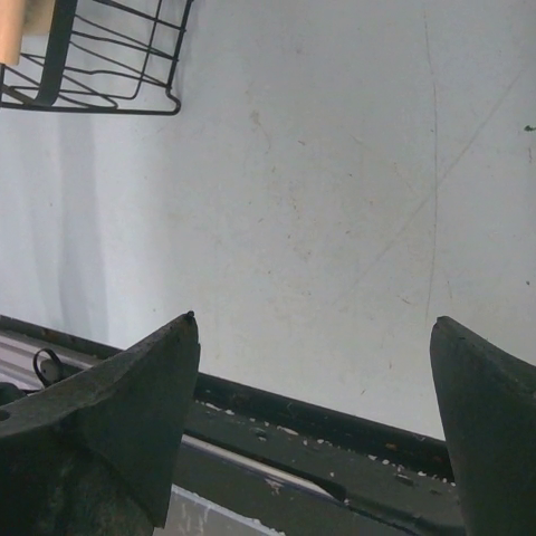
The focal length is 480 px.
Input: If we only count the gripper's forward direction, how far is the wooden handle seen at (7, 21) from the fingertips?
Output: 22.1 cm
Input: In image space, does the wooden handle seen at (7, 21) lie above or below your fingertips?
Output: above
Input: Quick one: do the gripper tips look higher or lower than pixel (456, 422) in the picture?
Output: higher
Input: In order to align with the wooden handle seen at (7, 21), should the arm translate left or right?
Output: left
